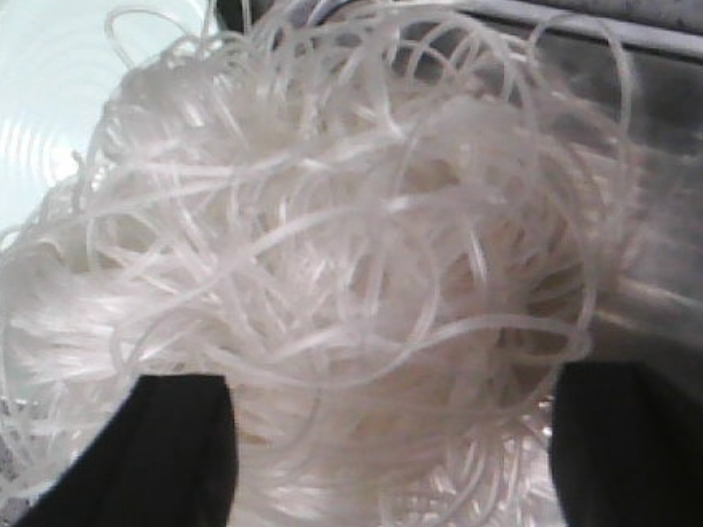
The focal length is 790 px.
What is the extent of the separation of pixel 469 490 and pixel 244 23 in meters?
0.18

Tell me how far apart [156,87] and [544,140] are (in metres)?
0.09

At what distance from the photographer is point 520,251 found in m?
0.17

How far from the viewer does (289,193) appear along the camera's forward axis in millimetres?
157

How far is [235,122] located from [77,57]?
0.18 m

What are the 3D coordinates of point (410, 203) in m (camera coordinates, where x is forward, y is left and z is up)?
(0.149, -0.011, 0.011)

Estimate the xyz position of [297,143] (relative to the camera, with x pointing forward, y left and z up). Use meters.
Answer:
(0.159, 0.011, 0.024)

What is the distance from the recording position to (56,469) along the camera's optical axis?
18.5 centimetres

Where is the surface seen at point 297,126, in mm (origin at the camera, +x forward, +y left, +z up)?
(165, 11, 29)

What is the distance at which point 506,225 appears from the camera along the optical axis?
164 millimetres

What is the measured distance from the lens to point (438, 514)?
157mm

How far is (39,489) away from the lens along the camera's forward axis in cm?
19.0

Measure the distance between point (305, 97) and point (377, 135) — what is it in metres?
0.02

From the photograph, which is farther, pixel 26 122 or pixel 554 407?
pixel 26 122

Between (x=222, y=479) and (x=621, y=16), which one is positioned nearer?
(x=222, y=479)

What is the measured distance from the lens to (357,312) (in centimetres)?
14.7

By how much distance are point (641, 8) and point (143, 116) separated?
5.40 inches

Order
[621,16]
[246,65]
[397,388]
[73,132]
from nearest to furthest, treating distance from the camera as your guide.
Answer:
[397,388]
[246,65]
[621,16]
[73,132]

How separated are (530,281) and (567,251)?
0.01m

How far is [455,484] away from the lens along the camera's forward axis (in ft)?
0.52

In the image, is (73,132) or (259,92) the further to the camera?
(73,132)

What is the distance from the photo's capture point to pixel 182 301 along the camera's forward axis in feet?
0.52

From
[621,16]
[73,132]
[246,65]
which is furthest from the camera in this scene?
[73,132]
